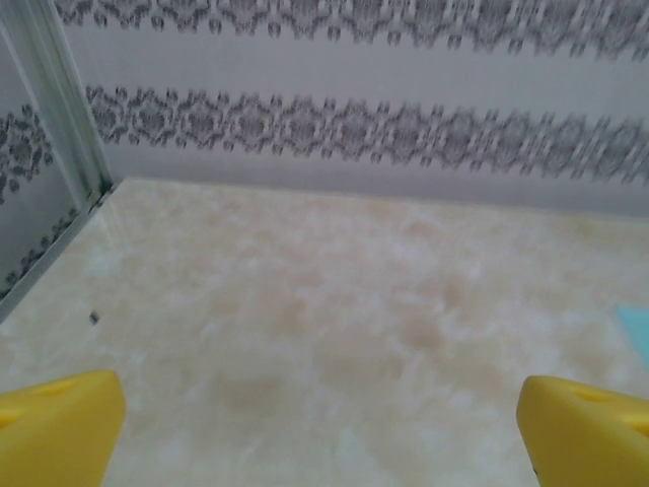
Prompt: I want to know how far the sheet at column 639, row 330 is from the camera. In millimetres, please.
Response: Around 350 mm.

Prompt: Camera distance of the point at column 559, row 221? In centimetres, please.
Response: Its depth is about 47.2 cm.

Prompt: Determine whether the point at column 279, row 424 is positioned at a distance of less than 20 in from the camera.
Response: yep

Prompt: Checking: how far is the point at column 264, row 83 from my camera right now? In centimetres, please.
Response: Looks like 43.5 cm.

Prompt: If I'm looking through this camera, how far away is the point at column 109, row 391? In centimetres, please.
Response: Estimated at 8.8 cm.

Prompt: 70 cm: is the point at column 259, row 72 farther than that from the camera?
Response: nope

